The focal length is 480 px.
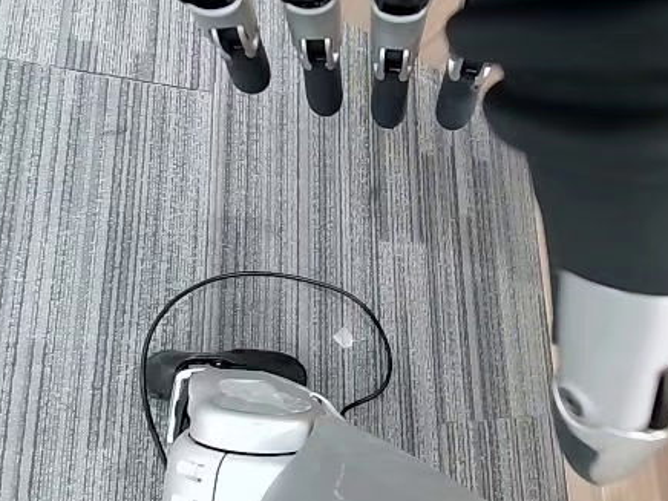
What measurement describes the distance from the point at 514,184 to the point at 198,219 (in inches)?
19.70

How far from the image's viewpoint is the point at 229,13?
13.0cm

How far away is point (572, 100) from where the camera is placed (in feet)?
0.192

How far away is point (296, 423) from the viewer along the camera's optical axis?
10.86 inches

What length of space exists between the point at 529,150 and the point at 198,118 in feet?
2.023

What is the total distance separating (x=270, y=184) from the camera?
0.642 metres

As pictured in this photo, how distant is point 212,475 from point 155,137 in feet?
1.500

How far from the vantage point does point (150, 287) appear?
0.570 m

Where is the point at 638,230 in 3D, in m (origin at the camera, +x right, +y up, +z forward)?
(0.041, 0.003, 0.063)

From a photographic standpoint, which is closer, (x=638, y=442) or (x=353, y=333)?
(x=638, y=442)

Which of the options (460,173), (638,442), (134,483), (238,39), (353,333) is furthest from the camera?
(460,173)

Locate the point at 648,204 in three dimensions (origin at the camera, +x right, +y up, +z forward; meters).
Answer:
(0.040, 0.006, 0.060)

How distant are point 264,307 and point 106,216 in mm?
212

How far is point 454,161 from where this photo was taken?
746mm

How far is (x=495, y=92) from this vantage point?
0.069 m

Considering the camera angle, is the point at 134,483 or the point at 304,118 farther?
the point at 304,118

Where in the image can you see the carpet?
(8, 235)

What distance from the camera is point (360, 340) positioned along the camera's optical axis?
0.640 metres
